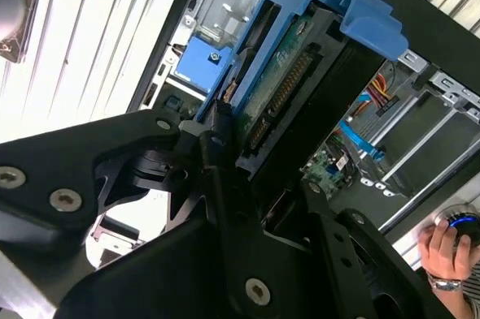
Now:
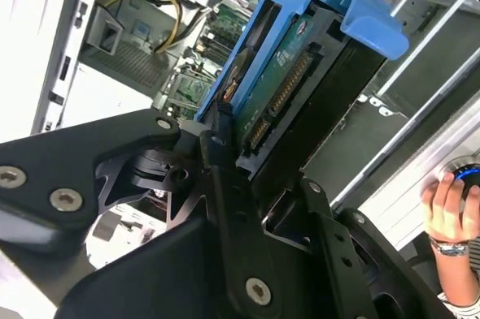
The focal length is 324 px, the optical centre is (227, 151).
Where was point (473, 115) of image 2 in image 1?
hidden
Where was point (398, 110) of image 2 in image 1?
[399, 192]
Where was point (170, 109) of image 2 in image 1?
hidden
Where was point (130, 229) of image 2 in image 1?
hidden
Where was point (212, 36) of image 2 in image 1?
hidden
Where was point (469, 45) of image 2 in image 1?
[458, 140]
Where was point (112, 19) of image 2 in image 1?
hidden
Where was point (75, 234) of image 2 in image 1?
on the gripper
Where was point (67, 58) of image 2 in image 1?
hidden
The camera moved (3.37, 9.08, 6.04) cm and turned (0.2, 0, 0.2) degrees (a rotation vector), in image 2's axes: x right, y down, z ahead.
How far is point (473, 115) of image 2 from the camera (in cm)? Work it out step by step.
In image 1: hidden, so can't triangulate
Estimated depth ≈ 48.9 cm
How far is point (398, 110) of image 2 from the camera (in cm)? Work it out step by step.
In image 1: (399, 192)
Lens distortion: small
Corrected for the turn = (399, 192) rotated by (-0.2, 0, -0.2) degrees = (399, 193)
Parallax in y = 193 - 110 = 83 px
Pixels from centre = 193 - 151 = 42 px
Depth = (focal length · move down - pixels from centre · move ahead) / parallax = (324 · 9.08 - 42 · 6.04) / 83 = (2941.92 - 253.68) / 83 = 2688.24 / 83 = 32.4 cm
